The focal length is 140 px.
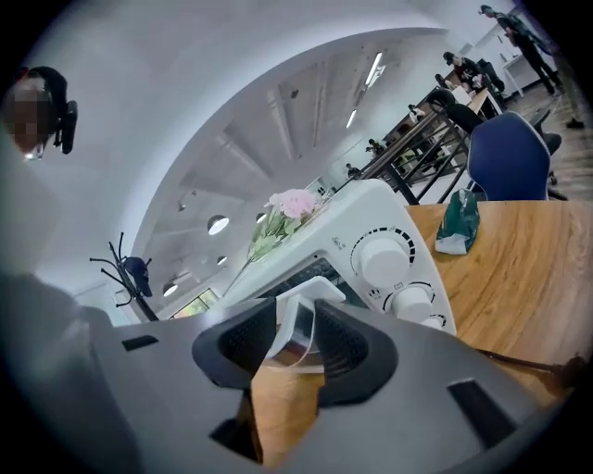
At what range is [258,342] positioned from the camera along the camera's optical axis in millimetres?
83

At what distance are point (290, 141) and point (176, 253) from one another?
17.334 ft

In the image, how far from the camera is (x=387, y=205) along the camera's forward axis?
9.2 cm

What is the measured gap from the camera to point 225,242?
5.497 m

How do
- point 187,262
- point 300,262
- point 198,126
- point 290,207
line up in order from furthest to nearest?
1. point 187,262
2. point 198,126
3. point 290,207
4. point 300,262

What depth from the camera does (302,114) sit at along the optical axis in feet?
10.860

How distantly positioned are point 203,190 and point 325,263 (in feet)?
13.746

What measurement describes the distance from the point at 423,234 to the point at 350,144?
606.7cm

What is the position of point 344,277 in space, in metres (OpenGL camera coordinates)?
(0.044, -0.042, -0.125)

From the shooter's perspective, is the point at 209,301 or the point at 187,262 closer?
the point at 187,262

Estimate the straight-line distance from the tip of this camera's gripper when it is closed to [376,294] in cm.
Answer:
8.4

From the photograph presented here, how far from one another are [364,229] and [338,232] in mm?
20

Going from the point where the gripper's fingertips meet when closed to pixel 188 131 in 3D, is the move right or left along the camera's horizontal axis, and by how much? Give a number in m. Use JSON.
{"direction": "left", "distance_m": 0.860}

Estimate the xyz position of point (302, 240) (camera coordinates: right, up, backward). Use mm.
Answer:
(5, -7, -128)

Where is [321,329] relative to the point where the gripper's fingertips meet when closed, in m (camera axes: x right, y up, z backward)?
(0.025, -0.022, 0.011)

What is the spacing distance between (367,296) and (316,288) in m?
0.060

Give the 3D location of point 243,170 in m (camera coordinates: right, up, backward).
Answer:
(-1.672, 1.919, -3.958)

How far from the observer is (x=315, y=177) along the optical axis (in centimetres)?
533.8

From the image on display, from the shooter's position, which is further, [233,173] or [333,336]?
[233,173]

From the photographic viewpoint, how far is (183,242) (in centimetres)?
376.6

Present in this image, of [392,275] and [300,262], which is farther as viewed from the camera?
[300,262]

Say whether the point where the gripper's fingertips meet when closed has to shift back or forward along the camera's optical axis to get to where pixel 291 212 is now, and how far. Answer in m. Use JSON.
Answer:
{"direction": "forward", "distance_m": 0.122}

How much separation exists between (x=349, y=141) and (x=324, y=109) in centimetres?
185.4

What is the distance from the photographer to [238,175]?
12.999ft

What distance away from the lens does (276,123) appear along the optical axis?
3.186 m

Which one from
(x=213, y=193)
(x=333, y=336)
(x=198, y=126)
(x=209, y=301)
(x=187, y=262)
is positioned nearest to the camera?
(x=333, y=336)

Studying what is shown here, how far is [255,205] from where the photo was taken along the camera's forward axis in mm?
5519
